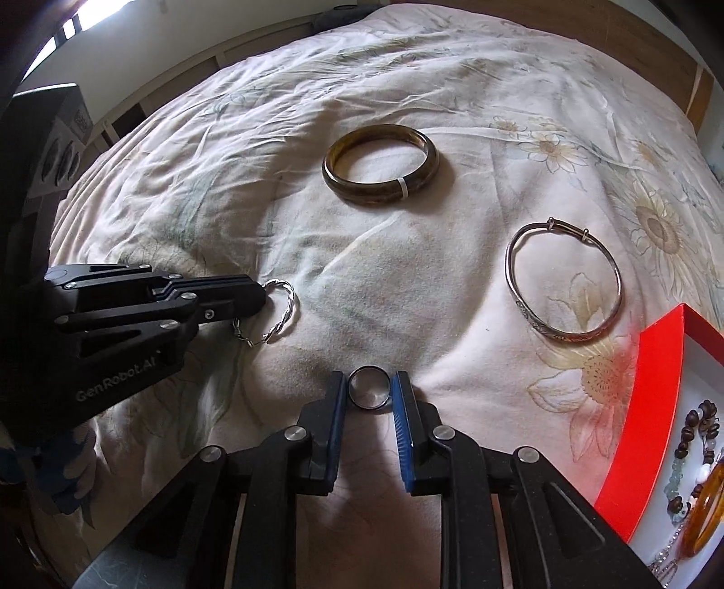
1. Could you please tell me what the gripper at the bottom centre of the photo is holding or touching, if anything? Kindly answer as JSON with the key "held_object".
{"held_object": "a small, thin ring"}
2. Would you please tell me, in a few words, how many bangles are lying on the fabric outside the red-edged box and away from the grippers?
Two bangles
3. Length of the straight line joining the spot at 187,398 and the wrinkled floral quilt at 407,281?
12.4 cm
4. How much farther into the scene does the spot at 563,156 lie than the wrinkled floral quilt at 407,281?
2.2 cm
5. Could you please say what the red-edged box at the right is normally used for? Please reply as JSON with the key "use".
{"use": "holding or storing items"}
